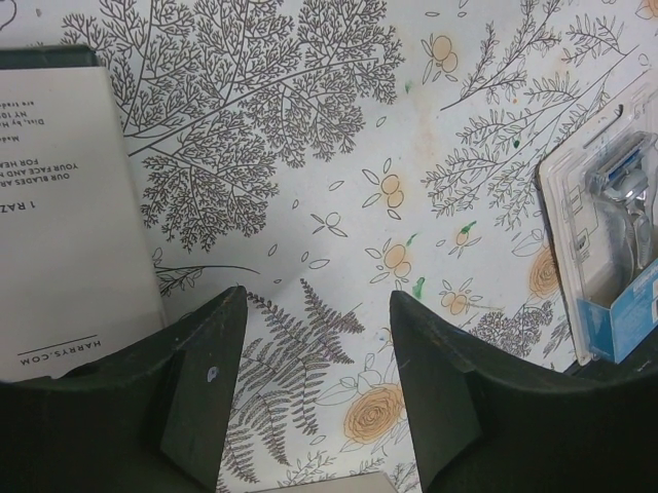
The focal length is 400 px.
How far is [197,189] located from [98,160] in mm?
48

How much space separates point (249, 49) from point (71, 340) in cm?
10.8

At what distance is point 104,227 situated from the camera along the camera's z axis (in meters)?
0.11

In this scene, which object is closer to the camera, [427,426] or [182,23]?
[427,426]

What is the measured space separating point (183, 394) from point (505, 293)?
0.22 meters

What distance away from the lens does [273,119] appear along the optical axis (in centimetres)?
15.0

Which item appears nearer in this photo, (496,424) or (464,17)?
(496,424)

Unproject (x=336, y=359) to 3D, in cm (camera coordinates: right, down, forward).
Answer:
(0.8, 5.6, 20.5)

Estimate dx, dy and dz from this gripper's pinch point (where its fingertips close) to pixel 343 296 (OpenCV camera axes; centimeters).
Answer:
(1.2, 0.4, 4.4)

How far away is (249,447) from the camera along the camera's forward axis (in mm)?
200

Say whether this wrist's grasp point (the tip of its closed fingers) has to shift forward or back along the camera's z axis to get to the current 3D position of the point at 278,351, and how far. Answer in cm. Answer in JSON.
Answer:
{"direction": "forward", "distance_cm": 3.8}

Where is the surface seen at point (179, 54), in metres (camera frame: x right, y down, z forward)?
(-0.046, -0.064, 0.130)

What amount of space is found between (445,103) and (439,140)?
0.053ft

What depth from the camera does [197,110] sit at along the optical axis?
13.8 cm

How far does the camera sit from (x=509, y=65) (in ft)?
0.62

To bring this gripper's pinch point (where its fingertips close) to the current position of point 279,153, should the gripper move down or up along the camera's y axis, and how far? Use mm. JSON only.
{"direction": "up", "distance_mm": 55}

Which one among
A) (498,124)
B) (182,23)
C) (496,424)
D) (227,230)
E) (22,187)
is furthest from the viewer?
(498,124)

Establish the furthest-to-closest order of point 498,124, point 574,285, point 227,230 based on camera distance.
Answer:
point 574,285
point 498,124
point 227,230

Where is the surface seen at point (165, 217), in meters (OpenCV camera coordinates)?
(-0.056, -0.012, 0.146)

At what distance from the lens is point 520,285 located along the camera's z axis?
251 millimetres

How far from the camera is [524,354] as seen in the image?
280 mm

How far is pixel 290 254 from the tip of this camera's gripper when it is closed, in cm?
3.1

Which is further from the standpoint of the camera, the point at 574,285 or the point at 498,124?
the point at 574,285

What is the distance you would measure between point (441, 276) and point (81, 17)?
0.19 m

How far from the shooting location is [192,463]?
90 millimetres

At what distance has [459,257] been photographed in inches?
8.58

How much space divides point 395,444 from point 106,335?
0.20 m
